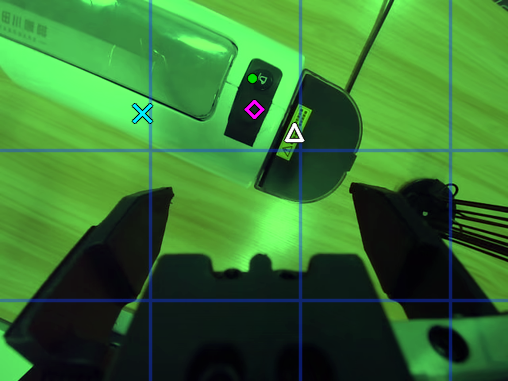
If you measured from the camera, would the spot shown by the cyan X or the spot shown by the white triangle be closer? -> Out of the spot shown by the cyan X and the spot shown by the white triangle, closest to the camera is the spot shown by the cyan X.
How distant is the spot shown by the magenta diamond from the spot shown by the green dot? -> From the spot shown by the green dot to the spot shown by the magenta diamond it is 1.7 cm.
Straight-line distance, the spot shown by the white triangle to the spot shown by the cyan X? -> A straight line from the spot shown by the white triangle to the spot shown by the cyan X would be 11.3 cm long.
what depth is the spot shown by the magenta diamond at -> The spot shown by the magenta diamond lies at roughly 14.2 cm from the camera.
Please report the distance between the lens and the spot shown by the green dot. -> From the lens, the spot shown by the green dot is about 13.9 cm away.
